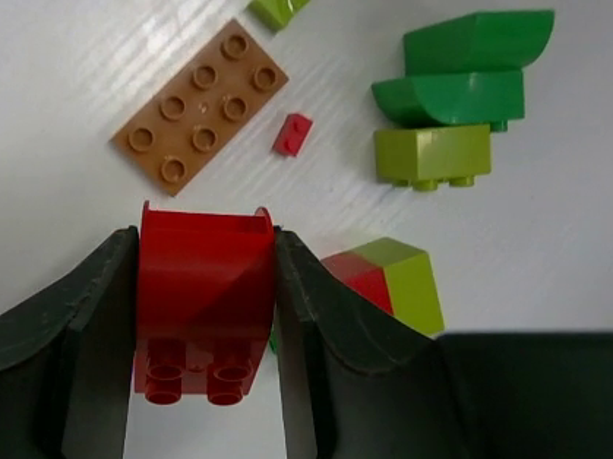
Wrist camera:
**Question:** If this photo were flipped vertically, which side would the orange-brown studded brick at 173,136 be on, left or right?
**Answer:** Left

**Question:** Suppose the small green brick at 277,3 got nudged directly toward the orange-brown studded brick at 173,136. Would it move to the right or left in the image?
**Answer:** Left

